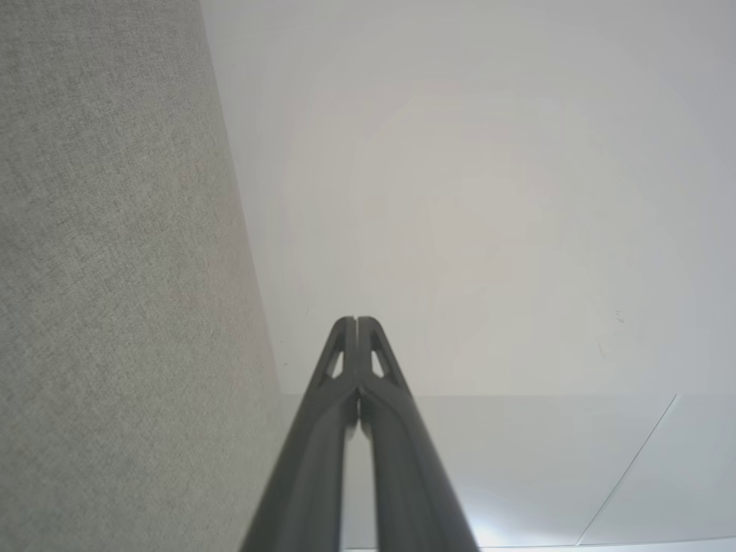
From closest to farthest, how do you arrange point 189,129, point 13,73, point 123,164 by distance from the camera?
point 13,73, point 123,164, point 189,129

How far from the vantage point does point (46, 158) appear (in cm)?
14.1

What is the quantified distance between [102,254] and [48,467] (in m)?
0.090

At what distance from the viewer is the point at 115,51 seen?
0.178 metres

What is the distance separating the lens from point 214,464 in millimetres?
296

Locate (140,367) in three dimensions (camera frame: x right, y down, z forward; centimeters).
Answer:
(-12.2, 4.9, 20.0)

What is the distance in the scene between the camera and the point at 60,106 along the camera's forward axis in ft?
0.478

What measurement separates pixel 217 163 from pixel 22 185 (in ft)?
0.644

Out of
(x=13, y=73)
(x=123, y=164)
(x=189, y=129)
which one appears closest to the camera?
(x=13, y=73)

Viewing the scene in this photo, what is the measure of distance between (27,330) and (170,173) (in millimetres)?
128

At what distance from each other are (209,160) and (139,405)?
18.9cm

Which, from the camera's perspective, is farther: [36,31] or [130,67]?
[130,67]

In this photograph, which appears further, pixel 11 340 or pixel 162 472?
pixel 162 472

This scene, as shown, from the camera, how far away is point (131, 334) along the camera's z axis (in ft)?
0.633

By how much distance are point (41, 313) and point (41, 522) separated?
8.3 cm

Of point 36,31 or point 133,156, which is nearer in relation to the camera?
point 36,31

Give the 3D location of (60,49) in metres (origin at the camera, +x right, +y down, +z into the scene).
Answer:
(-0.127, -0.094, 0.145)

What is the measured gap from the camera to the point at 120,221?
0.603ft

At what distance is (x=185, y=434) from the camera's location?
24.7 cm

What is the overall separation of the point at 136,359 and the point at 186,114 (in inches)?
6.65

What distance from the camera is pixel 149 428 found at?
0.209 metres

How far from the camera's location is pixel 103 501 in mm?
175

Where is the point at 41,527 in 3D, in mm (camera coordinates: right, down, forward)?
(-129, 100, 142)
